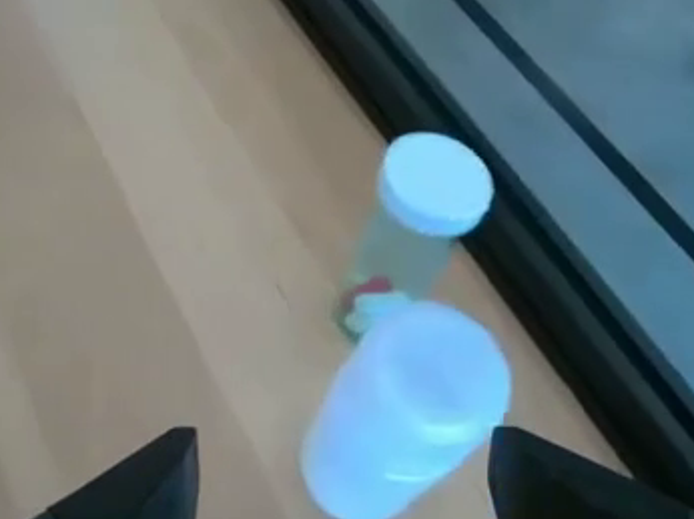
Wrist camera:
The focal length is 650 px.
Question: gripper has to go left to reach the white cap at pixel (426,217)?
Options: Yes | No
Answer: No

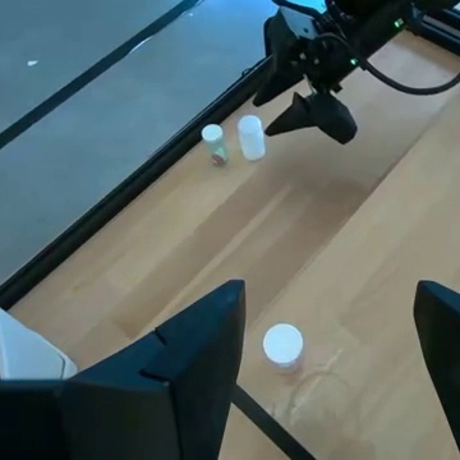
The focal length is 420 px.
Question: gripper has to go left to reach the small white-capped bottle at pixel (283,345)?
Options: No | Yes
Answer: Yes

